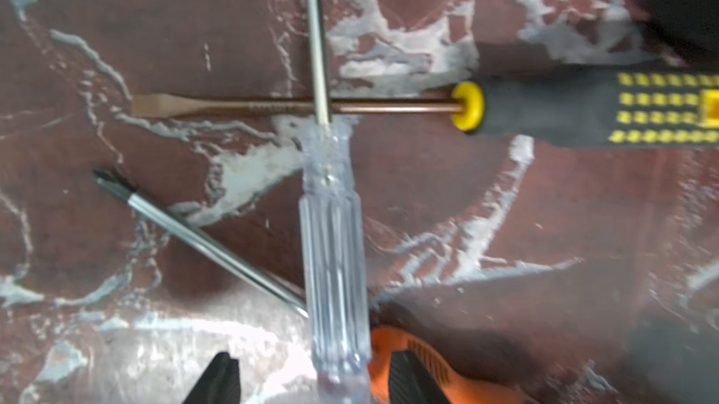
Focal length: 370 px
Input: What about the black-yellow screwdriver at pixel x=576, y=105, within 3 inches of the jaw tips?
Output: no
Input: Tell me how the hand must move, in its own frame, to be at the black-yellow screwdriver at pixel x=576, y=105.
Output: right 3.0 inches; up 2.0 inches; forward 1.6 inches
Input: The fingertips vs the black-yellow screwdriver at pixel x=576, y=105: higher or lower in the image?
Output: lower
